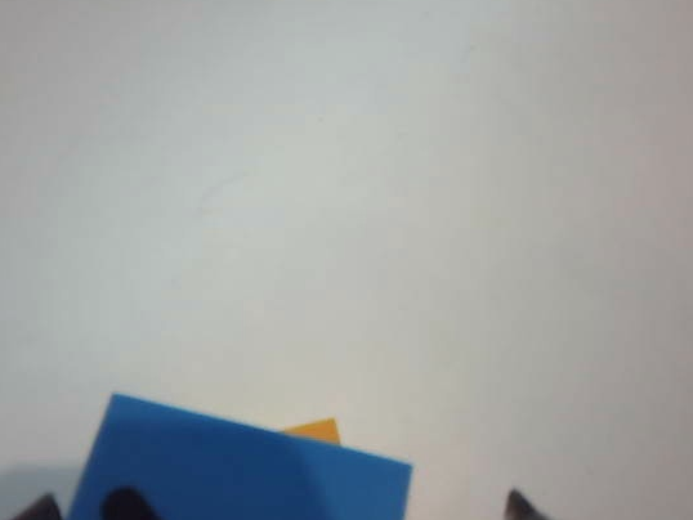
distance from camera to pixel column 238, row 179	23cm.
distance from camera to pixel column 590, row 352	21cm.
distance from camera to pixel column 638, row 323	22cm.
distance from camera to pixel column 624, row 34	28cm.
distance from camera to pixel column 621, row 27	29cm.
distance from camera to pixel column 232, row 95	24cm.
